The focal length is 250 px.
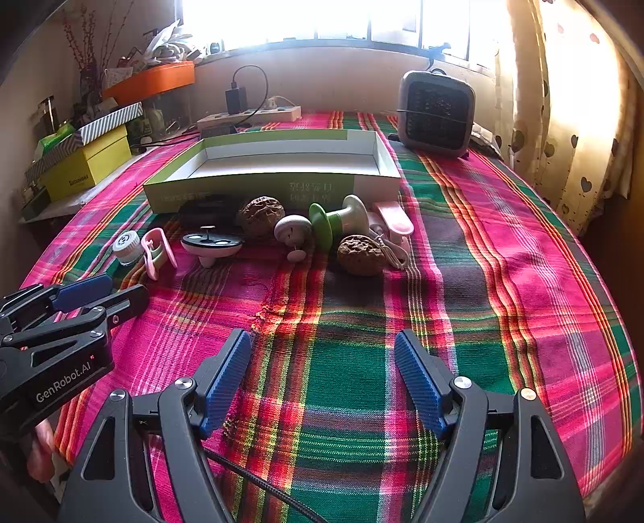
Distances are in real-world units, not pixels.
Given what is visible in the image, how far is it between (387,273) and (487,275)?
0.254 ft

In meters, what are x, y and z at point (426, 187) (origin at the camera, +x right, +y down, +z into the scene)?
(0.114, -0.089, 0.238)

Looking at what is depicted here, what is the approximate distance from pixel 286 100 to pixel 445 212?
532 mm

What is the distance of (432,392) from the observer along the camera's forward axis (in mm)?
70

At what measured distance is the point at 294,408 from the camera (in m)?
0.099

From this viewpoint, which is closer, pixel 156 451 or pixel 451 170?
pixel 156 451

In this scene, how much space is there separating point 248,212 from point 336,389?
126 mm

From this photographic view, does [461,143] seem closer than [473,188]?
No

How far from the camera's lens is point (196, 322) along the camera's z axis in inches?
5.12

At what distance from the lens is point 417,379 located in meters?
0.084

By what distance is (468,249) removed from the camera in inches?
6.89

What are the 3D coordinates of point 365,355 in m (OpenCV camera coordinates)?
(0.022, 0.043, 0.118)

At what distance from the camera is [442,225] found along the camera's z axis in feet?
0.638

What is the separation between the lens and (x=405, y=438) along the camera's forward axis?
0.086m

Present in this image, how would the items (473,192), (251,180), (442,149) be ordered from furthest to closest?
1. (442,149)
2. (473,192)
3. (251,180)

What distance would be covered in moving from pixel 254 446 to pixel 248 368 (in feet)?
0.130

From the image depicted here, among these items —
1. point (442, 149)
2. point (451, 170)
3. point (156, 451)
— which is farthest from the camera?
point (442, 149)

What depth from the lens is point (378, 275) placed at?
0.153 meters

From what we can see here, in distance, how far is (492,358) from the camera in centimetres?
10.9

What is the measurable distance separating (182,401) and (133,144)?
73.5cm

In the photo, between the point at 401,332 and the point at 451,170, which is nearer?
the point at 401,332

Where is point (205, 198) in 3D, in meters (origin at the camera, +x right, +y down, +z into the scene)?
(-0.100, -0.062, 0.193)

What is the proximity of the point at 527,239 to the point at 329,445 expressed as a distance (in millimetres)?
250
